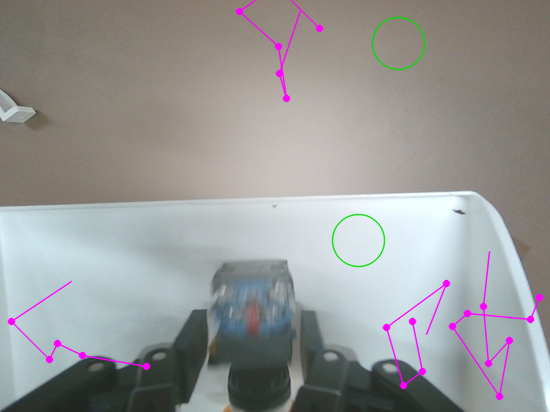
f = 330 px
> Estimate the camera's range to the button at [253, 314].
Approximately 0.133 meters
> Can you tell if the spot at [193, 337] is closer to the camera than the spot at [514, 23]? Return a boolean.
True
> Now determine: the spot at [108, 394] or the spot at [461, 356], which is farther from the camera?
The spot at [461, 356]
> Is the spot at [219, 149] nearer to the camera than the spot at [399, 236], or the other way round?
The spot at [399, 236]
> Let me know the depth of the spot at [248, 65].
Approximately 0.371 meters
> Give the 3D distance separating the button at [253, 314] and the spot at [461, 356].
Approximately 0.113 meters
